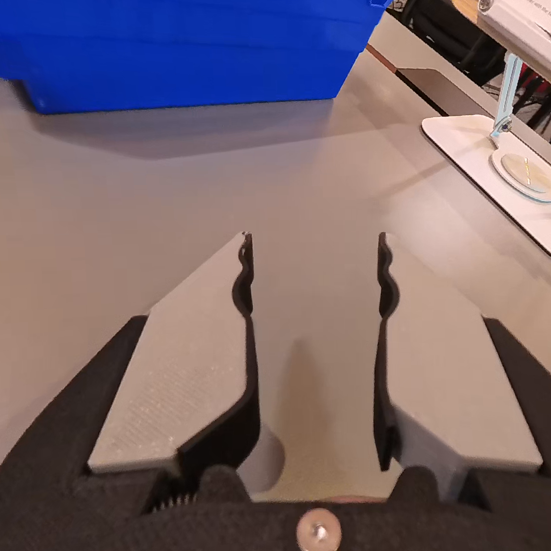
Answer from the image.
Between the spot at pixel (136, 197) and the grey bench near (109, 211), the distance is two centimetres.
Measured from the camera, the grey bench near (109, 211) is twenty-three centimetres away.
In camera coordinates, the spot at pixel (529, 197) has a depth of thirty-eight centimetres.
